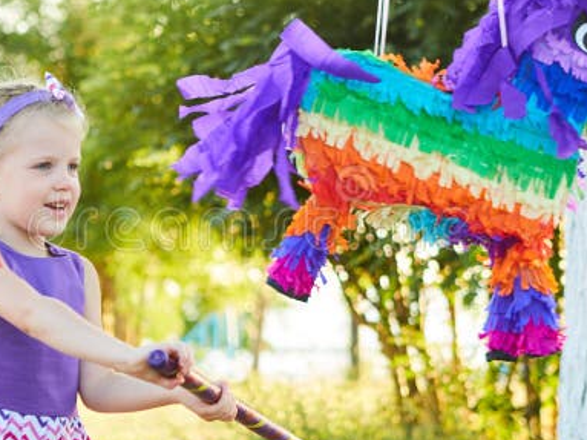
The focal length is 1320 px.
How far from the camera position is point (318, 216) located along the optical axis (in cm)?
207

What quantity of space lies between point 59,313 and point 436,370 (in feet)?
14.6

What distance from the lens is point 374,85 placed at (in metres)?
2.01

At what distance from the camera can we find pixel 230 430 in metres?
6.79

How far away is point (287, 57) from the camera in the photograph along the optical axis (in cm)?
201

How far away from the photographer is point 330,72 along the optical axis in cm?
199

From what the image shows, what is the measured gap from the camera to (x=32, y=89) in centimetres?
221

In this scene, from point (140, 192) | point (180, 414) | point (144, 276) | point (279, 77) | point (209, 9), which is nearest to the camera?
point (279, 77)

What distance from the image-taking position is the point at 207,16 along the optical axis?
583 centimetres

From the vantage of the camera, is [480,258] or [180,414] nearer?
[480,258]

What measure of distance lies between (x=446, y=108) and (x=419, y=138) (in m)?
0.07

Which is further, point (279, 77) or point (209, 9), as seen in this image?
point (209, 9)

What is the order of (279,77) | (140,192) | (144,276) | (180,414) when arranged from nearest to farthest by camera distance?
(279,77) < (140,192) < (180,414) < (144,276)

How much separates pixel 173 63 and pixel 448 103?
13.7 feet

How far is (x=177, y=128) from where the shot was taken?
6.20 m

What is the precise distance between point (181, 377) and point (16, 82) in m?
0.70

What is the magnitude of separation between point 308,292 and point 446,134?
0.32m

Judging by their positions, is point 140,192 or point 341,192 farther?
point 140,192

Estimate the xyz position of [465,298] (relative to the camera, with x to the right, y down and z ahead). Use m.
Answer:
(0.75, 0.34, 5.83)

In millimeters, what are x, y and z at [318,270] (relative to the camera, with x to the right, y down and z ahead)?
(38, 79, 2075)

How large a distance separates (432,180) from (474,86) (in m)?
0.16

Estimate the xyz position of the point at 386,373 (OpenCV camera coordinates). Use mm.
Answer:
(470, 772, 6667)

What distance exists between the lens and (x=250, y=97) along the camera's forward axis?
6.64 feet
